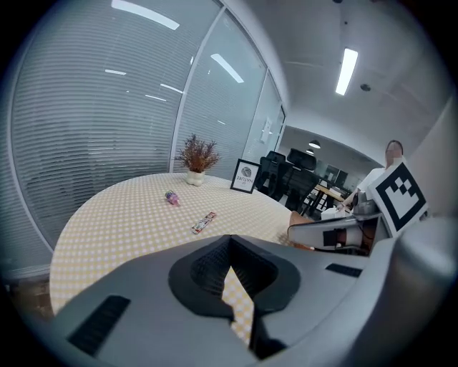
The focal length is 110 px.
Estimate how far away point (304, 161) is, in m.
0.978
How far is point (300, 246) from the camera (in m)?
0.274
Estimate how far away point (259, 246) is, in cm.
7.7
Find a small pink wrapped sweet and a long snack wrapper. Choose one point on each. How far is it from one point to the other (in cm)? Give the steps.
Small pink wrapped sweet: at (171, 197), depth ~ 38.3 cm
Long snack wrapper: at (203, 223), depth ~ 33.8 cm
Difference in the image plane ~ 15.7 cm
Depth difference = 38.3 - 33.8 = 4.5 cm
Distance = sqrt(difference in the image plane**2 + depth difference**2) = sqrt(15.7**2 + 4.5**2) = 16.3 cm
